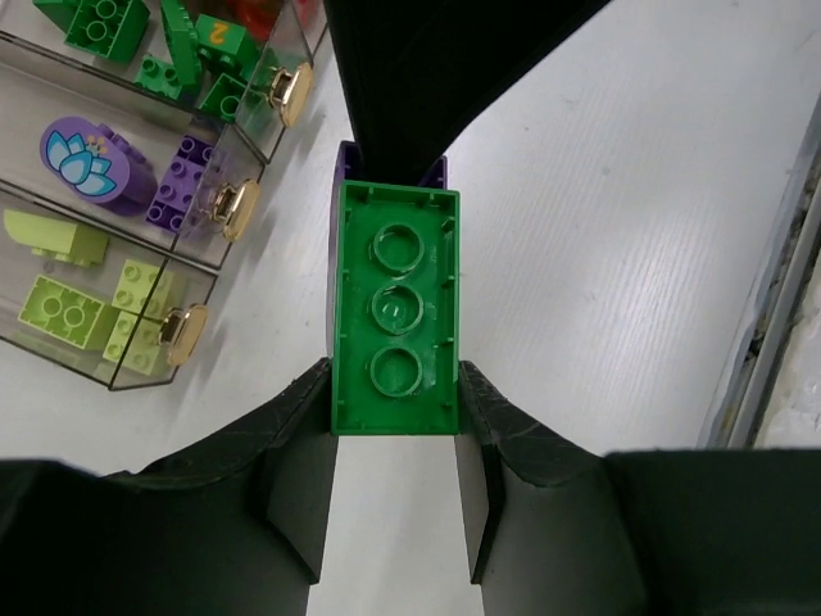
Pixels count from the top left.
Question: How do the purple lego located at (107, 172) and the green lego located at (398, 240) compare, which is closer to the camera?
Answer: Going with the green lego.

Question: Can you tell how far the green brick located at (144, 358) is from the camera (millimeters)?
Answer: I'd estimate 283 mm.

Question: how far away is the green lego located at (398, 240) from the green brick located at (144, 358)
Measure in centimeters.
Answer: I'd say 21.7 cm.

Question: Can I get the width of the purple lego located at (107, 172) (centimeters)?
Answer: That'd be about 4.5 cm.

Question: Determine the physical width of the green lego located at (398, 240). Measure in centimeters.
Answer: 3.1 cm, roughly.

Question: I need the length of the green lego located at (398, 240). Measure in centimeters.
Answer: Estimated 6.2 cm.

